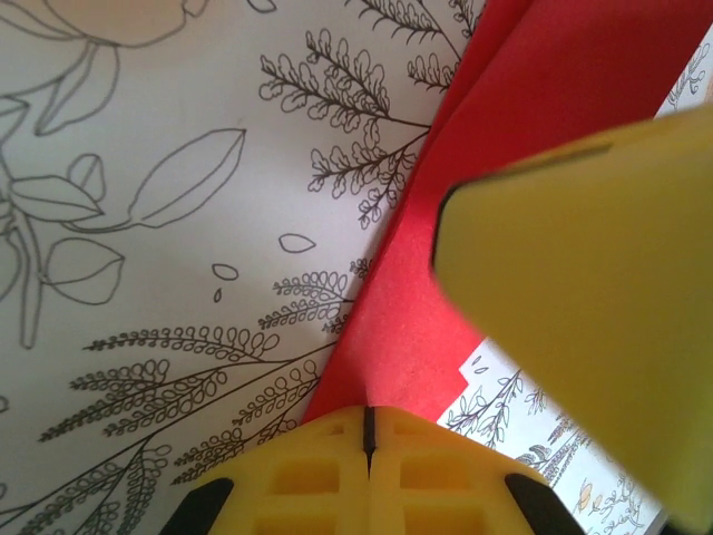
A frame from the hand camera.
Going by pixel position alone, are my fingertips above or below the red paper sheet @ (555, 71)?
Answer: below
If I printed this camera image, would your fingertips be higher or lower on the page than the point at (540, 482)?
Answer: higher
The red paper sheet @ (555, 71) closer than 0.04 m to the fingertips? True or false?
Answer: false
